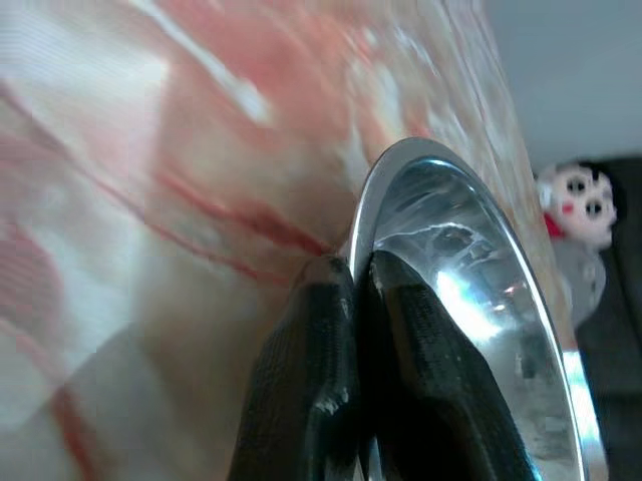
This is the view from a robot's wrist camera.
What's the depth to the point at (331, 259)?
Estimated at 93 millimetres.
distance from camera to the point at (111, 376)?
90 millimetres from the camera.
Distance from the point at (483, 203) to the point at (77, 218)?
I get 155 millimetres.
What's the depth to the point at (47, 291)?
The depth is 85 millimetres.
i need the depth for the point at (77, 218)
Approximately 95 millimetres.
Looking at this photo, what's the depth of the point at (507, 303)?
I'd say 207 millimetres.
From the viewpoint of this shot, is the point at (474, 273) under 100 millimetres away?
no
